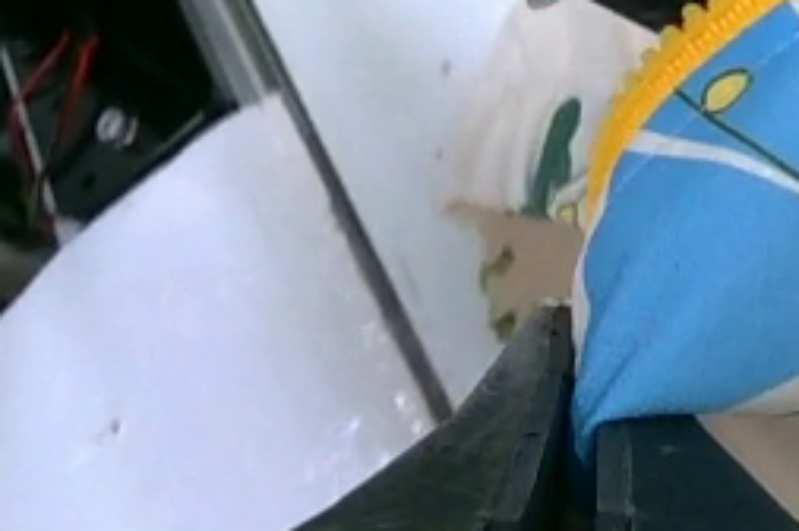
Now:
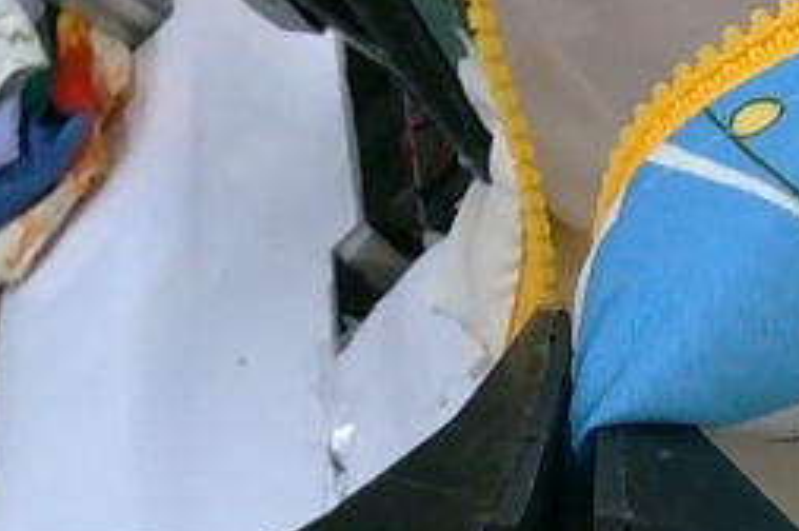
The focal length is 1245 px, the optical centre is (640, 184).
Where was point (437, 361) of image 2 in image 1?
[96, 379]
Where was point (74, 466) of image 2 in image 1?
out of view
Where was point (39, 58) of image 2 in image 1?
out of view
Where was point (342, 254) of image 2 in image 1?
out of view
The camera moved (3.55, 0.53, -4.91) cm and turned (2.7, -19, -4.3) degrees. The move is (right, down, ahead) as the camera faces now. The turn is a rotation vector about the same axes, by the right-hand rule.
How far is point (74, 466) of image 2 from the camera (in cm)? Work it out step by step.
Match in image 1: out of view, so can't triangulate
Depth by eye ≈ 60.5 cm
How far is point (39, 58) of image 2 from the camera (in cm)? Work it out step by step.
Match in image 1: out of view, so can't triangulate
Depth by eye ≈ 71.1 cm
